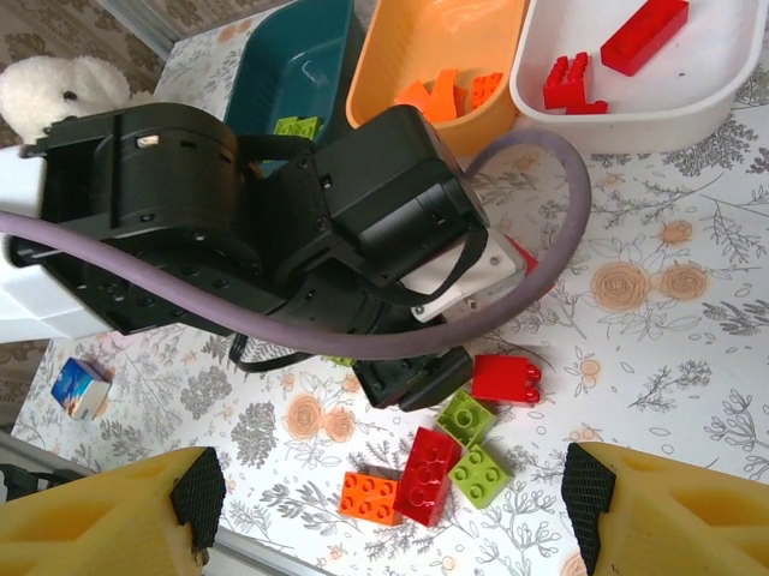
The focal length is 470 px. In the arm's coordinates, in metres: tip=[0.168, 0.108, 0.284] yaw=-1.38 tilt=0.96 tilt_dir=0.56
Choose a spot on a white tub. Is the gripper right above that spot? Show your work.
White tub: at (685, 90)
Spot straight below the gripper: (580, 488)
Gap right in the picture ≈ 0.134 m
Gap up in the picture ≈ 0.290 m
Picture right, in the arm's axes = (cos(yaw), sin(yaw)) = (cos(-1.38), sin(-1.38)) = (0.190, -0.982)
Picture up, in the arm's axes = (-sin(yaw), cos(yaw)) = (0.982, 0.190)
Move = gap right * picture right + gap up * picture up = 0.134 * (0.190, -0.982) + 0.290 * (0.982, 0.190) = (0.310, -0.076) m
Target = tip + move = (0.168, 0.108) + (0.310, -0.076) = (0.478, 0.032) m
Distance to move = sqrt(0.310^2 + (-0.076)^2) = 0.319 m
Lined up (within 0.02 m)? 0.319 >= 0.02, so no
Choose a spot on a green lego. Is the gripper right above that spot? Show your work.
Green lego: at (476, 474)
Spot straight below the gripper: (580, 488)
Gap right in the picture ≈ -0.066 m
Gap up in the picture ≈ 0.012 m
Picture right, in the arm's axes = (cos(yaw), sin(yaw)) = (cos(-1.38), sin(-1.38)) = (0.190, -0.982)
Picture up, in the arm's axes = (-sin(yaw), cos(yaw)) = (0.982, 0.190)
Move = gap right * picture right + gap up * picture up = -0.066 * (0.190, -0.982) + 0.012 * (0.982, 0.190) = (-0.001, 0.067) m
Target = tip + move = (0.168, 0.108) + (-0.001, 0.067) = (0.167, 0.175) m
Distance to move = sqrt((-0.001)^2 + 0.067^2) = 0.067 m
Lined up (within 0.02 m)? 0.067 >= 0.02, so no
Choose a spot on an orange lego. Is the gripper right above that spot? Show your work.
Orange lego: at (367, 495)
Spot straight below the gripper: (580, 488)
Gap right in the picture ≈ -0.155 m
Gap up in the picture ≈ 0.000 m
Picture right, in the arm's axes = (cos(yaw), sin(yaw)) = (cos(-1.38), sin(-1.38)) = (0.190, -0.982)
Picture up, in the arm's axes = (-sin(yaw), cos(yaw)) = (0.982, 0.190)
Move = gap right * picture right + gap up * picture up = -0.155 * (0.190, -0.982) + 0.000 * (0.982, 0.190) = (-0.029, 0.152) m
Target = tip + move = (0.168, 0.108) + (-0.029, 0.152) = (0.139, 0.260) m
Distance to move = sqrt((-0.029)^2 + 0.152^2) = 0.155 m
Lined up (within 0.02 m)? 0.155 >= 0.02, so no
